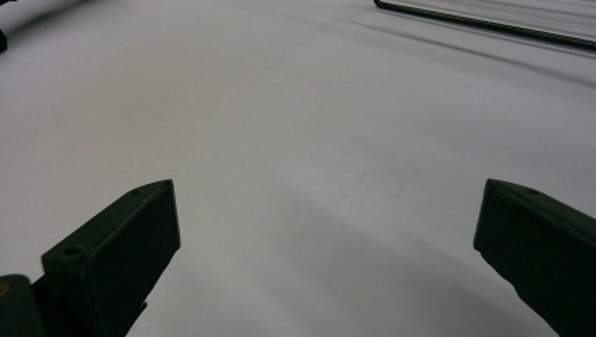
Input: The surface at x=308, y=134 — depth? I need it in cm. Number only.
Output: 17.5
Input: Please give distance of the surface at x=236, y=322 from the surface at x=241, y=322. I need it in cm. Number only.
Output: 0.2
Input: Estimate depth: the surface at x=429, y=58. I need it in cm. Number only.
Output: 19.0
Input: Can you measure the surface at x=491, y=313 to the surface at x=308, y=134? I need it in cm. Number only.
Output: 11.6
Input: Depth check: which is nearer the camera, the surface at x=241, y=322 or the surface at x=243, y=142?
Output: surface at x=241, y=322
Input: What's the range from the camera to the surface at x=491, y=313? I need it in cm. Number only.
Output: 10.6
Input: Can you tell how far the surface at x=352, y=253 is from the camera? I need it in cm. Number only.
Output: 13.0
Input: What is the depth value of the surface at x=236, y=322? I need it in cm. Number only.
Output: 12.4
